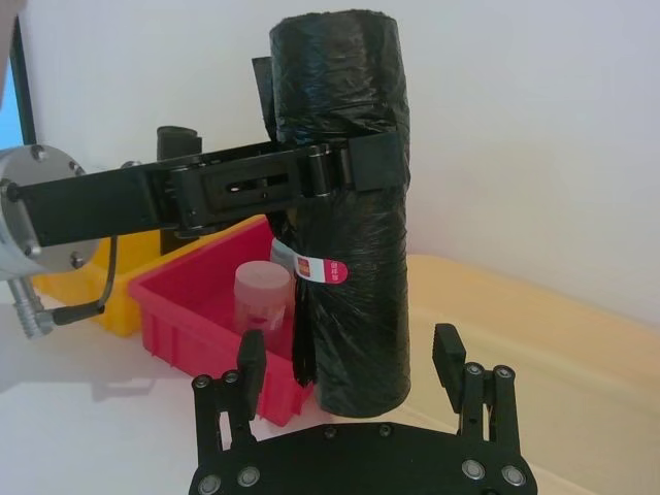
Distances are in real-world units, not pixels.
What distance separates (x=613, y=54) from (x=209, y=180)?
429 millimetres

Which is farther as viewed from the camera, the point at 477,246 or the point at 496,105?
the point at 477,246

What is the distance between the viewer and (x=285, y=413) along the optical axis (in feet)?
1.043

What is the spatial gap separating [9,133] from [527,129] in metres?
1.024

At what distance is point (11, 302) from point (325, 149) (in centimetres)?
42.9

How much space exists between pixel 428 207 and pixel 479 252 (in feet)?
0.272

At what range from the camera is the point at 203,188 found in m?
0.130

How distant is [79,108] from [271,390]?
2.377 feet

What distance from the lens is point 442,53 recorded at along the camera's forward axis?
44.6cm

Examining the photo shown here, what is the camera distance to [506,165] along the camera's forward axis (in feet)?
1.498

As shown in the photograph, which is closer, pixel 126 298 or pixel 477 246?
pixel 126 298

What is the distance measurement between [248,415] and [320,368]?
0.043m

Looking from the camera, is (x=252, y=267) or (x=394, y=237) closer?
(x=394, y=237)

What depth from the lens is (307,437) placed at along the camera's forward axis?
0.363ft

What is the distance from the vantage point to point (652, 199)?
0.408 m

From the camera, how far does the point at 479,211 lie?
1.597 feet

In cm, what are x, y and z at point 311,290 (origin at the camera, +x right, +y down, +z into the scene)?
(-0.7, 1.7, 15.9)

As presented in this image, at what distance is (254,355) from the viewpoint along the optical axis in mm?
152

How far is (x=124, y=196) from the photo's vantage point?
0.147 meters

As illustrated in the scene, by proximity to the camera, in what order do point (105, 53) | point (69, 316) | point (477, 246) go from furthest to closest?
point (105, 53) → point (477, 246) → point (69, 316)

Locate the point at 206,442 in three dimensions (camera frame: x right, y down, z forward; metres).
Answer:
(-0.037, 0.059, 0.121)

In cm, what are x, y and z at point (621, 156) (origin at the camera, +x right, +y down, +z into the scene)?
(29.4, -9.1, 40.6)

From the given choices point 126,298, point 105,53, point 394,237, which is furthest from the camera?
point 105,53
